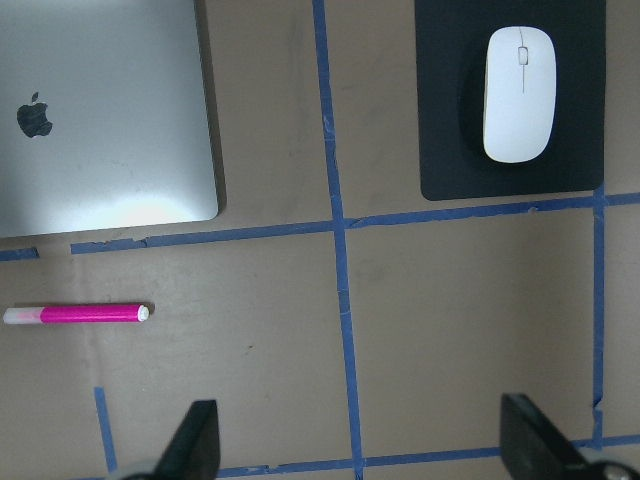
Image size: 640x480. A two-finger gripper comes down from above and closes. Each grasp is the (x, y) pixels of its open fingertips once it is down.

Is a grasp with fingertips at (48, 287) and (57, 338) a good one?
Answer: Yes

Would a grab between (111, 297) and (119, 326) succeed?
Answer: Yes

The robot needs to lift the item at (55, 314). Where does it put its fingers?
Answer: [[76, 294], [81, 330]]

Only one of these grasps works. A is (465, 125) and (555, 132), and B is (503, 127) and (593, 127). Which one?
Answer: A

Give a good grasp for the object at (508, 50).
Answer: [[467, 97], [558, 96]]

